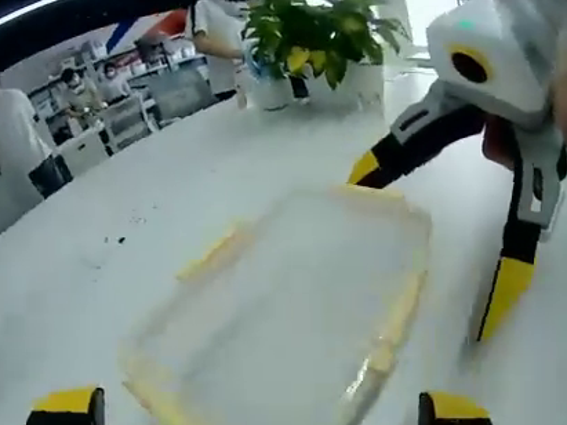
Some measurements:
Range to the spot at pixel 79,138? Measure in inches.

92.8 inches or so.

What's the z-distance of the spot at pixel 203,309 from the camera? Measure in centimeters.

Somewhere near 21.9 centimeters.

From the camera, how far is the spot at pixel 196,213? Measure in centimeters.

The spot at pixel 196,213 sits about 36.6 centimeters away.

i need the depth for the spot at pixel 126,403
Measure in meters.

Depth: 0.151 meters.

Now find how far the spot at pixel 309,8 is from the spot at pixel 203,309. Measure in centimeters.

approx 61.6 centimeters

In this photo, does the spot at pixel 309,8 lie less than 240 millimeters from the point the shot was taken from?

no

